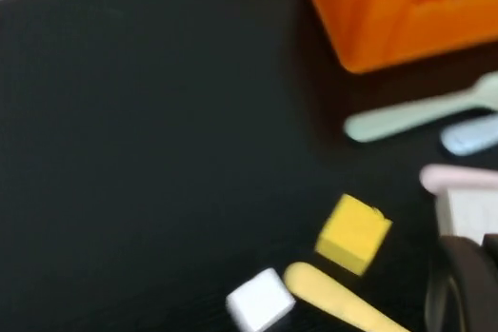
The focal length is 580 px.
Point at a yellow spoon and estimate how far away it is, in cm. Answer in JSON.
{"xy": [350, 309], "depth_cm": 38.3}
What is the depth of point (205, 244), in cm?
39.7
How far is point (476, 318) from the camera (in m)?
0.081
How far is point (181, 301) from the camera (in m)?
0.377
